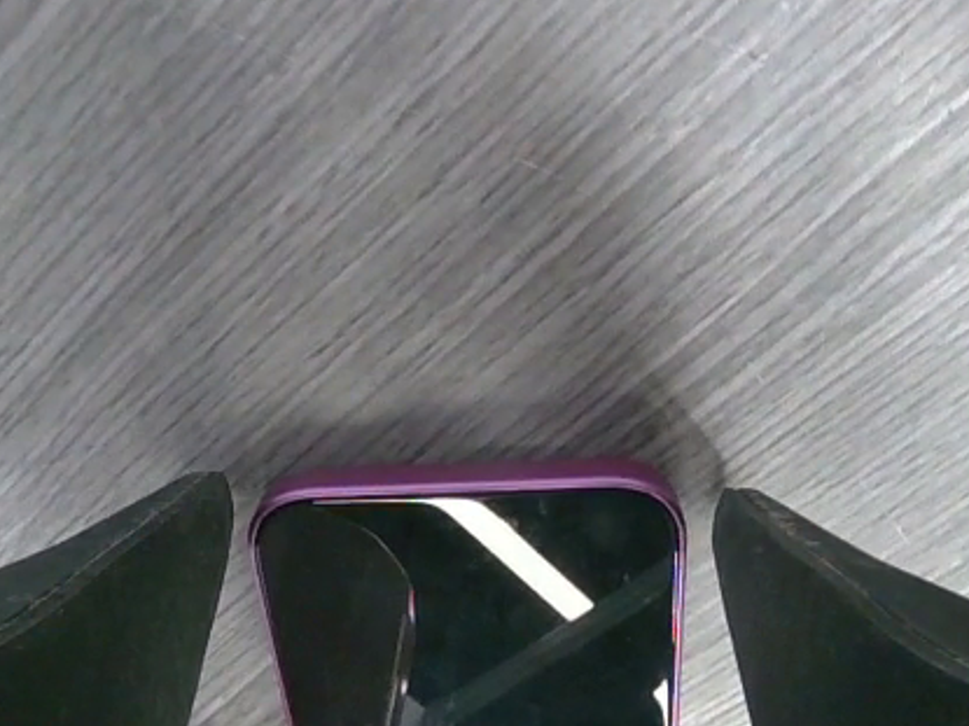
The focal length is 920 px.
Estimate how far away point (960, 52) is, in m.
0.12
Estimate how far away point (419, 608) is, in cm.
15.6
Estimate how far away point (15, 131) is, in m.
0.13
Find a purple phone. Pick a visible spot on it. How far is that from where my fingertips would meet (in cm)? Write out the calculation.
Where the fingertips would meet: pixel (467, 513), depth ~ 14.9 cm
Purple phone: pixel (472, 619), depth ~ 15.7 cm
Forward = object depth - fingertip depth = 15.7 - 14.9 = 0.8 cm
Right of the fingertips ~ 0.1 cm
Down from the fingertips ~ 1.9 cm
Straight-line distance = sqrt(forward**2 + right**2 + down**2) = sqrt(0.8**2 + 0.1**2 + 1.9**2) = 2.1 cm
